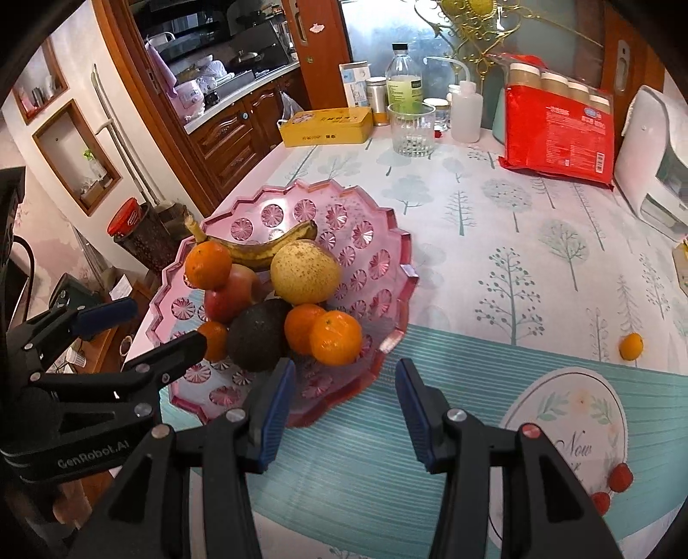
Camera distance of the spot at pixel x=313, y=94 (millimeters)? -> The camera is 553 mm from the spot at pixel x=313, y=94.
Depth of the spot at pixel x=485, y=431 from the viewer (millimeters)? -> Roughly 66 mm.
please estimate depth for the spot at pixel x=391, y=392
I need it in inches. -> Looks like 8.8 in.
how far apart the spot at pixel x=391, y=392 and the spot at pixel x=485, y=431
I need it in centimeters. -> roughly 16.2 cm
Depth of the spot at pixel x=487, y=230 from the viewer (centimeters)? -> It's roughly 29.7 cm from the lens.
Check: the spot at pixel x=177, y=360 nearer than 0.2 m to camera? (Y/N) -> Y
